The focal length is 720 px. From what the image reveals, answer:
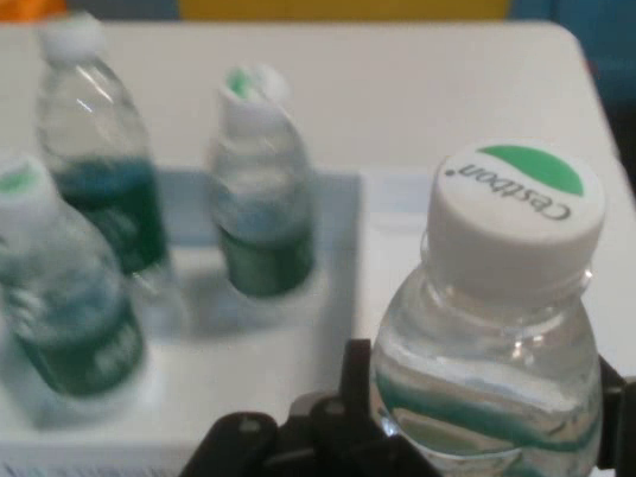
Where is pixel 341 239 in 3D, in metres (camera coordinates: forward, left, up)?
(0.517, -0.017, 0.000)

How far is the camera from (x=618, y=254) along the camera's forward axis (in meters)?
0.530

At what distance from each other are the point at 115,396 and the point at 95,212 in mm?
107

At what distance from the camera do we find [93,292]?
352 millimetres

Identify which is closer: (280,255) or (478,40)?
(280,255)

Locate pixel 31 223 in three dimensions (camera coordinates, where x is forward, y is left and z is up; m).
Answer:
(0.316, 0.124, 0.006)

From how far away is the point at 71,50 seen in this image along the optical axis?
15.19 inches

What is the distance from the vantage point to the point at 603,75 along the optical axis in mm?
1080

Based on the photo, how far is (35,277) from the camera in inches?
13.09

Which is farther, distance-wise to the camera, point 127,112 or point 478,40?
point 478,40

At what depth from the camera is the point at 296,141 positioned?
387 millimetres

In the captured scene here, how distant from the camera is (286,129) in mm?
376

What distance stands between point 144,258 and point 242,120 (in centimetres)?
13.8

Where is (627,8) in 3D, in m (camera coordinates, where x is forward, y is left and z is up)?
(0.996, -0.427, 0.317)

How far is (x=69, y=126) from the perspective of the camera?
400 millimetres

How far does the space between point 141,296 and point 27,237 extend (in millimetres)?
158

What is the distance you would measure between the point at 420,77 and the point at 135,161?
330mm

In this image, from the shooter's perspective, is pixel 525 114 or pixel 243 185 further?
pixel 525 114

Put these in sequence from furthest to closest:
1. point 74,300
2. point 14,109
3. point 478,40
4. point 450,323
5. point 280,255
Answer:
1. point 478,40
2. point 14,109
3. point 280,255
4. point 74,300
5. point 450,323

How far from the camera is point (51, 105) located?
15.82 inches

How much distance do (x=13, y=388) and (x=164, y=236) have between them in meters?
0.126

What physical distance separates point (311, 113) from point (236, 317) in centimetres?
21.9

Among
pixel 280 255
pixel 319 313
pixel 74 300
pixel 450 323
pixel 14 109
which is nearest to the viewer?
pixel 450 323
